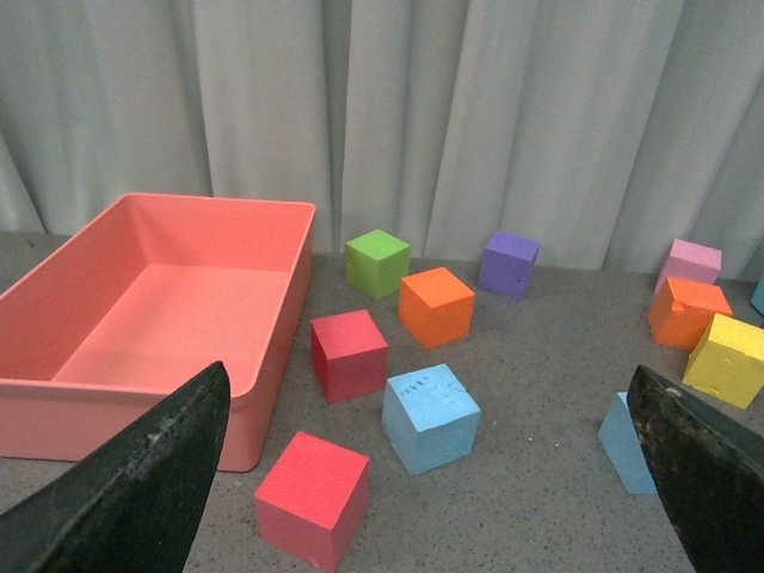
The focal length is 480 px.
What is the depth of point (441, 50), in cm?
57.2
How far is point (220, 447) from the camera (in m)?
0.094
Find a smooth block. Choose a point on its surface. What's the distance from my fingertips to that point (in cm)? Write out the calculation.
Where the fingertips would meet: pixel (429, 380), depth: about 10.2 cm
Smooth block: pixel (431, 417), depth: about 37.9 cm
Ahead = object depth - fingertip depth = 37.9 - 10.2 = 27.7 cm
Right of the fingertips: about 3.0 cm
Down from the fingertips: about 8.0 cm
Total distance = sqrt(ahead^2 + right^2 + down^2) = sqrt(27.7^2 + 3.0^2 + 8.0^2) = 29.0 cm
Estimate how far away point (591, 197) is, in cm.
64.1
